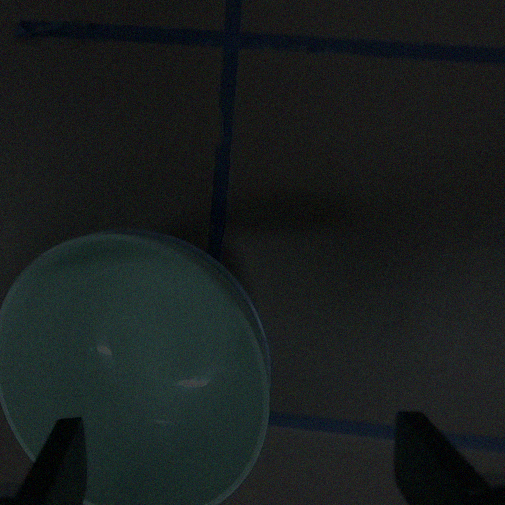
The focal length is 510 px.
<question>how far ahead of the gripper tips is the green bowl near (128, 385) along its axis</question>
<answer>Looking down the gripper's axis, the fingertips are behind the green bowl near (128, 385) by 0.166 m.</answer>
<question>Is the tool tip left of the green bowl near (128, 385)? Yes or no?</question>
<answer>no</answer>
